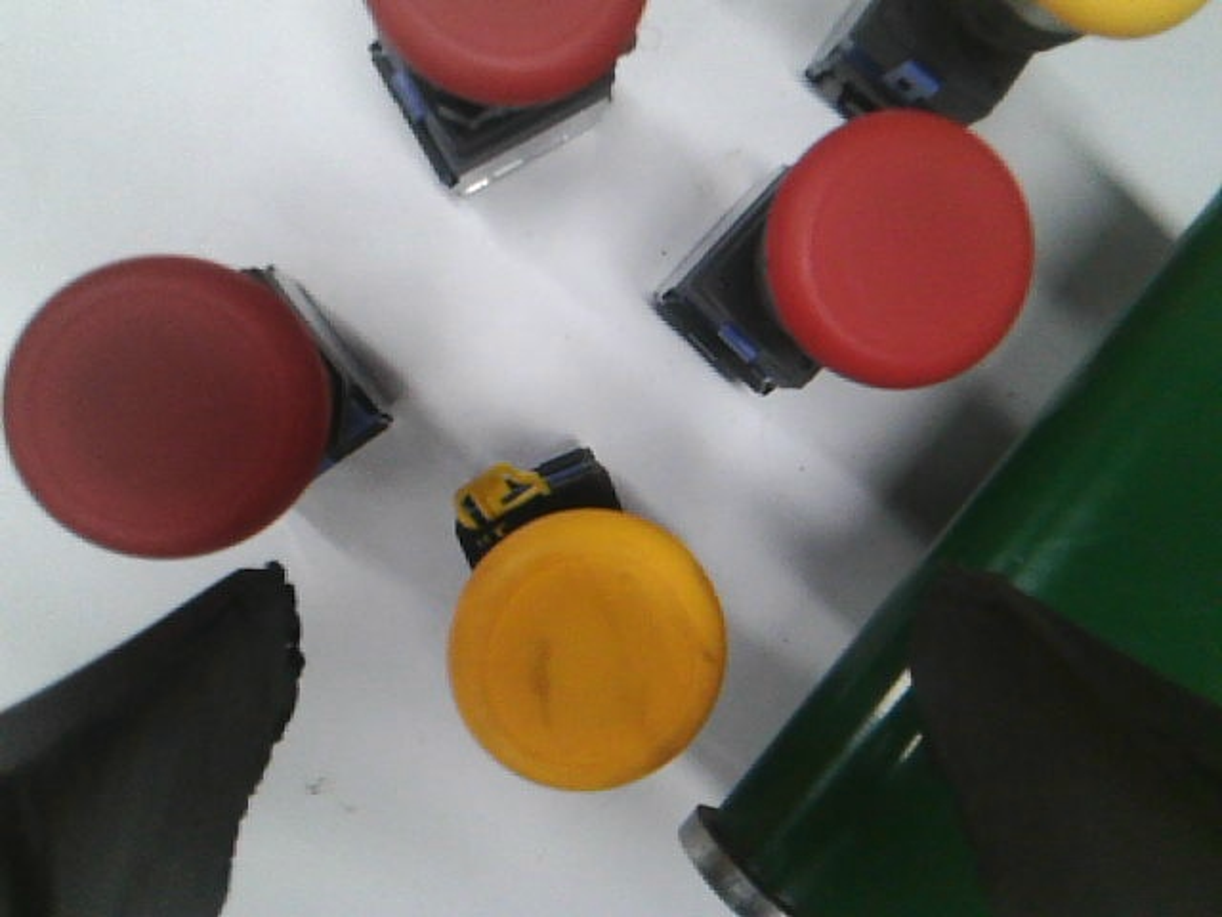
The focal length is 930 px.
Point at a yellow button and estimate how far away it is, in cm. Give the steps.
Pixel: (585, 644)
Edge pixels: (453, 618), (724, 618)
Span in pixels = 724 - 453 = 271 px
True span ~ 3.7 cm
Distance from the camera = focal length * true span / span in pixels = 930 * 3.7 / 271 = 12.7 cm
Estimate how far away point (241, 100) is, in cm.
18.6
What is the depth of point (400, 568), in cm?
19.6
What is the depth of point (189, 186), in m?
0.18
